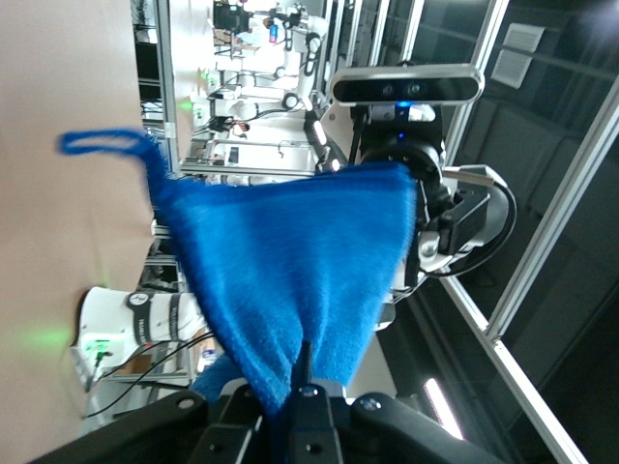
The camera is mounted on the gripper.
Which of these two is further from the camera: the towel at pixel (290, 280), point (506, 215)?
point (506, 215)
Identify the one closer to the camera: point (21, 81) or point (53, 356).
point (21, 81)
Depth reading at point (548, 242) (millimetres)?
about 997 mm
How far away does point (250, 327) sit from the point where this was shot (millimetres)?
about 137 mm
